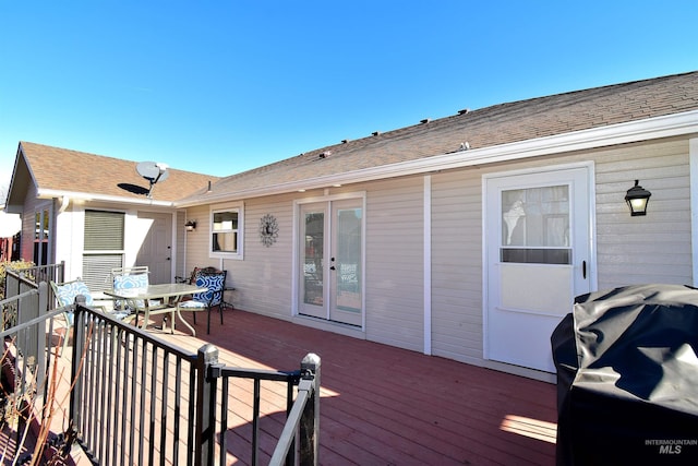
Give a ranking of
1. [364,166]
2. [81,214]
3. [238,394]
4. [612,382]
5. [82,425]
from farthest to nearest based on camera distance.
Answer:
[81,214], [364,166], [238,394], [82,425], [612,382]

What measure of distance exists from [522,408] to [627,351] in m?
1.80

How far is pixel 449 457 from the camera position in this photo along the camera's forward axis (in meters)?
2.19

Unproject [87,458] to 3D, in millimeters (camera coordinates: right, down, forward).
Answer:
(-1753, 1515, 2246)

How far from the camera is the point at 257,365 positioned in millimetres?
3820

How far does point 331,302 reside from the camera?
557 cm

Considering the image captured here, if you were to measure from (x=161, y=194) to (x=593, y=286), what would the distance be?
9.10m

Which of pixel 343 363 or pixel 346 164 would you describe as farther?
pixel 346 164

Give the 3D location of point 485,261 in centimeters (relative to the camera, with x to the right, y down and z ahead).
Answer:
(160, 33, 391)

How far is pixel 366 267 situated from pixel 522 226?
219 centimetres

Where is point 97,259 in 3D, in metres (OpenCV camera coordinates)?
(-5.59, 0.58, 7.44)

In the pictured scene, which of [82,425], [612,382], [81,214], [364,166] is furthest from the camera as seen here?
[81,214]

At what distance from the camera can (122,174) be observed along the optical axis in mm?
8836

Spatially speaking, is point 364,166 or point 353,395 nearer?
point 353,395

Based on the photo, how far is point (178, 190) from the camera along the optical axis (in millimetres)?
9344

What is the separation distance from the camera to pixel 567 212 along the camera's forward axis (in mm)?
3447

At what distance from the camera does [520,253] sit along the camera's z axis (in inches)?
146

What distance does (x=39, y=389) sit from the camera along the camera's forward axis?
2.96 metres

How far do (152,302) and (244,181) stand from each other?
4.02 m

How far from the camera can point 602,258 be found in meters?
3.26

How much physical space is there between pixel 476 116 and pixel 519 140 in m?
2.57

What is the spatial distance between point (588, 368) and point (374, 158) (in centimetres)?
456

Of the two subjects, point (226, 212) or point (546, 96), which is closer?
point (546, 96)
